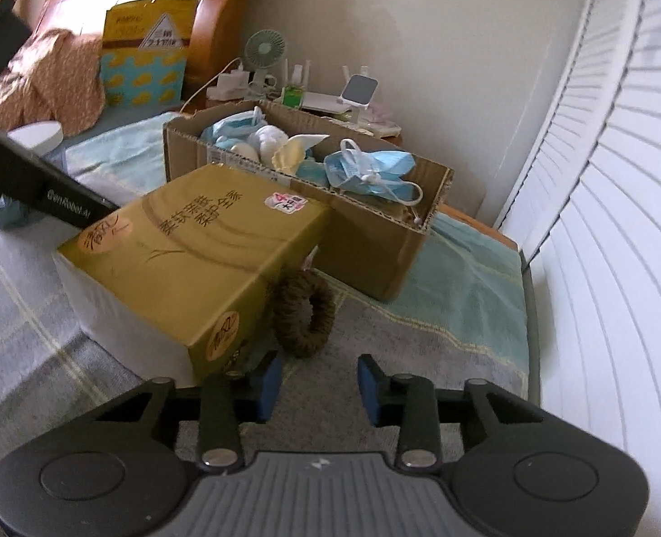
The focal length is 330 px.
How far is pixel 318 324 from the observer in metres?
0.184

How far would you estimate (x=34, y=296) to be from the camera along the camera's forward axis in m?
0.162

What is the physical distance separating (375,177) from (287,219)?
0.081m

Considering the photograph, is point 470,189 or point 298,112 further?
point 470,189

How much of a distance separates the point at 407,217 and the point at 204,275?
170mm

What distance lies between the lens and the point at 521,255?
377mm

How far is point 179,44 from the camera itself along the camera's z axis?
2.244ft

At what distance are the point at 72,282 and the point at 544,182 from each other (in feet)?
2.273

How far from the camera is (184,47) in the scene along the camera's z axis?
2.284 feet

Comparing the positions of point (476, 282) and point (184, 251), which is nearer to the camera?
point (184, 251)

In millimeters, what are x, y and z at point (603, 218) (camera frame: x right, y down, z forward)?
(233, -45, 217)

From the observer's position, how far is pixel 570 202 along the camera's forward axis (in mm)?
299

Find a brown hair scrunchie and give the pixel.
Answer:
(305, 316)

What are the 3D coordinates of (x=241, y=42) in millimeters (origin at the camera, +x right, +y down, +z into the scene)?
(-272, -722, 870)

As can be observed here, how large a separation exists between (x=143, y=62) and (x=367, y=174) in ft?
2.660

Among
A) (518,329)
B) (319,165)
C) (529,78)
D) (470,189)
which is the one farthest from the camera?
(470,189)

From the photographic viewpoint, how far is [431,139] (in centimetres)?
84.0

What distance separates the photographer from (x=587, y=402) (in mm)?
147

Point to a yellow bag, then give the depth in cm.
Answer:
(144, 51), 63.8 cm
